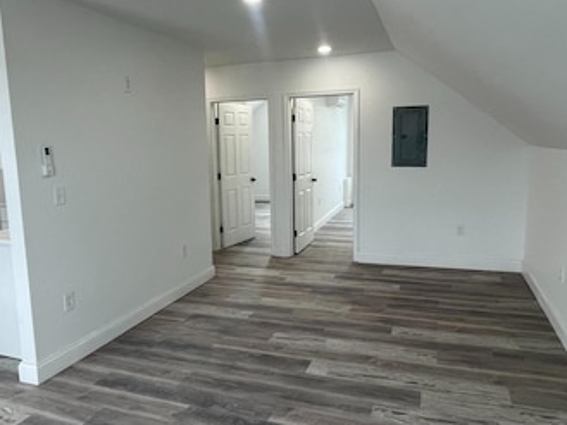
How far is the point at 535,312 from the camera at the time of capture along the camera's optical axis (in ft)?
12.0

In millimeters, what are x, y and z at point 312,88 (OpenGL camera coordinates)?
(336, 1470, -4997)

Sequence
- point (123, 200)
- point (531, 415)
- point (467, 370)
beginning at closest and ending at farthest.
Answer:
point (531, 415), point (467, 370), point (123, 200)

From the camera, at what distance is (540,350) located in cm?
302

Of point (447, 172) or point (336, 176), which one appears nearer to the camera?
point (447, 172)

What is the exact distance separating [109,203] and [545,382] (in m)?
3.15

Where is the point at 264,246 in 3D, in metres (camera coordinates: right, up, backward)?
(-0.27, -0.46, -6.00)

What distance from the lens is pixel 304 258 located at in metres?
5.38

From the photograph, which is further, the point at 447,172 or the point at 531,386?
the point at 447,172

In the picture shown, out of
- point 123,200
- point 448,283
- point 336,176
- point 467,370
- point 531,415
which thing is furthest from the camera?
point 336,176

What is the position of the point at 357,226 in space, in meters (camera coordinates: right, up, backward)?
(0.87, -0.15, -5.10)

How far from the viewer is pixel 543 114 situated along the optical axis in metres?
2.66

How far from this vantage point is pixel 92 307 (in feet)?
10.2

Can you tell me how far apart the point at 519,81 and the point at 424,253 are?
9.61 ft

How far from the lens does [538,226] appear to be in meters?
4.07

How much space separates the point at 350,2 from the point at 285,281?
2.77 metres

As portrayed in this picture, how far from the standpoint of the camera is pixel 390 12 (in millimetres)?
2883

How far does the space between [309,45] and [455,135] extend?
185cm

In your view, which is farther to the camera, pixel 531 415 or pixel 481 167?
pixel 481 167

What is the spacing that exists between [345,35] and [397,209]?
2.06 m

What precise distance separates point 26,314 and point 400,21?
311cm

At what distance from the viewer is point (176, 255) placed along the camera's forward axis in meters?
4.12

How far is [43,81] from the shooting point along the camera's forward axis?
104 inches
